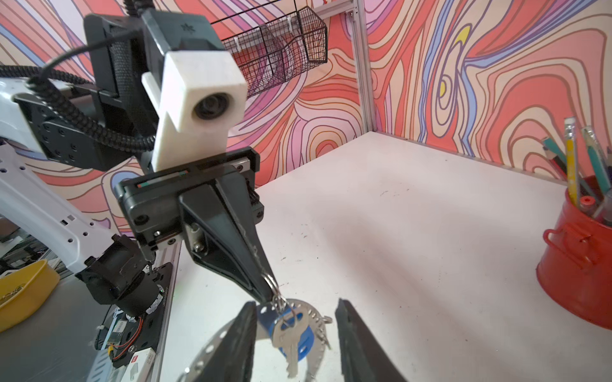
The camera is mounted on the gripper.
[INFO] the spot at 174,22 z distance from camera: 0.096 m
[INFO] depth reading for the spot at 502,13: 0.383 m
[INFO] estimated depth of the spot at 529,310: 0.246 m
[INFO] distant one of the spot at 499,227, the spot at 543,159: the spot at 543,159
[INFO] camera proximity the spot at 50,158 vs the spot at 477,266: the spot at 50,158
